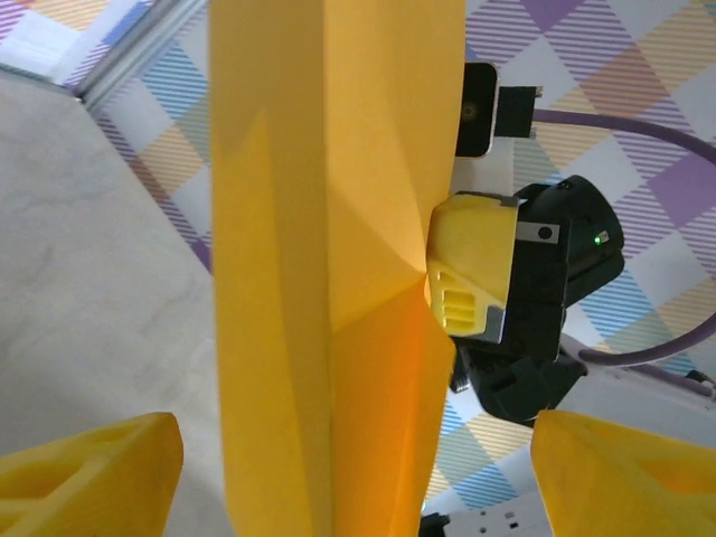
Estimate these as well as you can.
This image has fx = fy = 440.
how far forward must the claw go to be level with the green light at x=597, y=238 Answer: Roughly 6.6 inches.
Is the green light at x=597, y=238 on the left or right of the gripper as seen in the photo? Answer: Right.
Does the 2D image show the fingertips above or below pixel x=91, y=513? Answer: Above.
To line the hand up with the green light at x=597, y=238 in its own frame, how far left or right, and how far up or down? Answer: 5.6 inches right / 0.9 inches down.
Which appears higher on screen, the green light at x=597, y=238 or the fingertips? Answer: The green light at x=597, y=238.
